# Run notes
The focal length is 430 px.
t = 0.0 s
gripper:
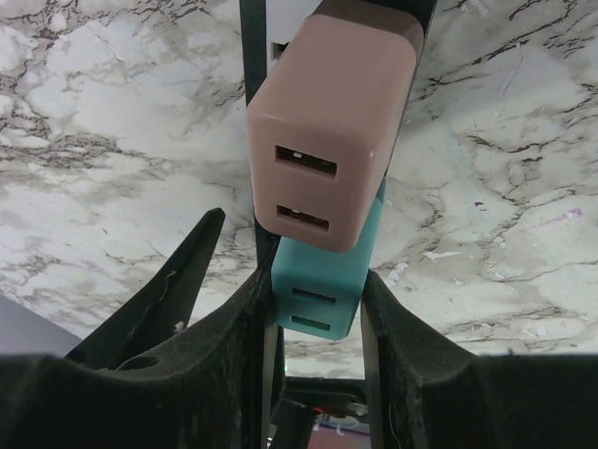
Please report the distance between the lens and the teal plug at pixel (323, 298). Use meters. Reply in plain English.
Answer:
About 0.130 metres from the camera.
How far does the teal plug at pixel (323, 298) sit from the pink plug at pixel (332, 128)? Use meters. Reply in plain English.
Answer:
Close to 0.063 metres.
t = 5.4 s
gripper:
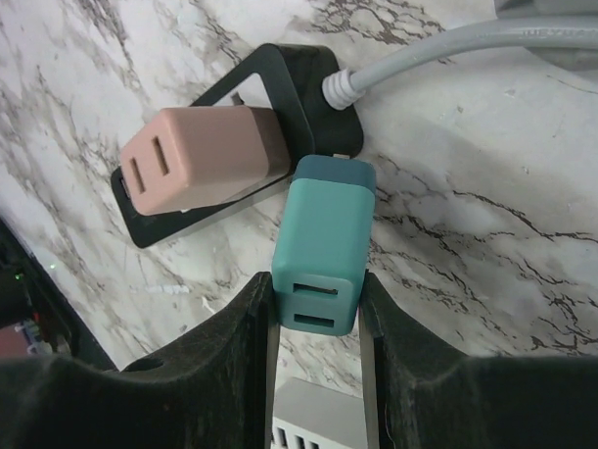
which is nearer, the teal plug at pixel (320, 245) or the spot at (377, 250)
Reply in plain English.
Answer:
It's the teal plug at pixel (320, 245).
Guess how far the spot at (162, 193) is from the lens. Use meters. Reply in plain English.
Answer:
That's 0.139 metres.
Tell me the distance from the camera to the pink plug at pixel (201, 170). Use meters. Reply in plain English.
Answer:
Estimated at 0.132 metres.
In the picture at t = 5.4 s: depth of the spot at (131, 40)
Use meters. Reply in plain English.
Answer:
Approximately 0.262 metres.
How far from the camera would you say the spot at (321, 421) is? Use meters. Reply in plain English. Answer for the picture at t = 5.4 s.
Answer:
That's 0.204 metres.
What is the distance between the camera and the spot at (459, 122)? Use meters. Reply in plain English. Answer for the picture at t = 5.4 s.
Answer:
It's 0.147 metres away.
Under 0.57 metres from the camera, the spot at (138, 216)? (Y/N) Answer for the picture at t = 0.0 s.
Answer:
Y
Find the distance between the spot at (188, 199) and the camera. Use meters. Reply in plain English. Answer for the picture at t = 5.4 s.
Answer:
0.145 metres, roughly.
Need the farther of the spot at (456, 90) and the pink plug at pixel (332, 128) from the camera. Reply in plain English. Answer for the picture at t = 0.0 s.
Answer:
I think the spot at (456, 90).
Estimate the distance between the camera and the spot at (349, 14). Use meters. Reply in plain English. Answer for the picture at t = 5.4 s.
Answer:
Depth: 0.164 metres.
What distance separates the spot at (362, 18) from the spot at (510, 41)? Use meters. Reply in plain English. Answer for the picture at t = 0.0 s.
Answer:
It's about 0.060 metres.
